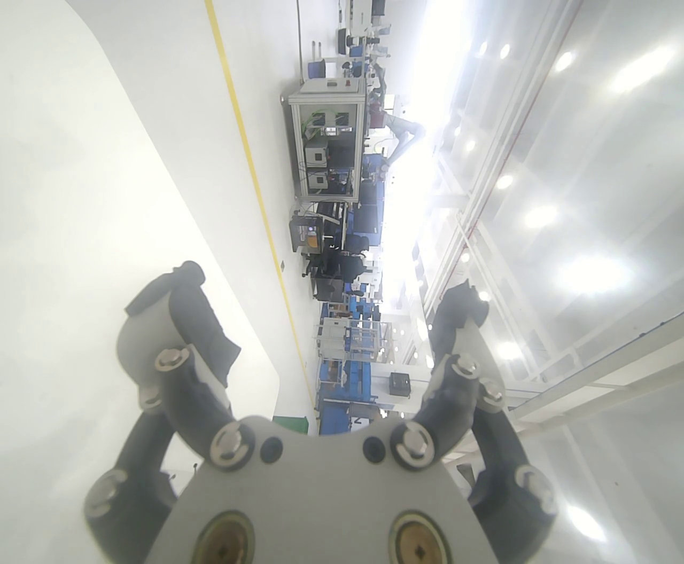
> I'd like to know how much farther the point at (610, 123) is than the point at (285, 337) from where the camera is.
1.19 m
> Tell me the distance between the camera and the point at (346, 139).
3.21 m
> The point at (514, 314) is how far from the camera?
6.43 m
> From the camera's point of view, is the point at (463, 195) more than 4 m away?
yes
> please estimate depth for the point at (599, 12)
4.85 m
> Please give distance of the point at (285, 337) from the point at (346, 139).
2.86 m
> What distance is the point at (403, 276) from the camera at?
8.36 m
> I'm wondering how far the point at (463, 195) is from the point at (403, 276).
3.39 m
